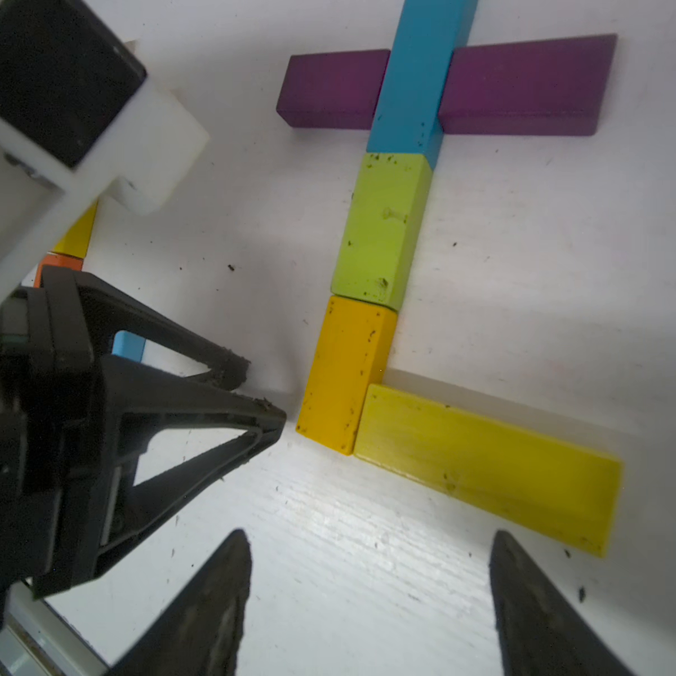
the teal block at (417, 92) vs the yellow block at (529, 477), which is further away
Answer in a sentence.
When the teal block at (417, 92) and the yellow block at (529, 477) are compared by camera distance, the farther is the teal block.

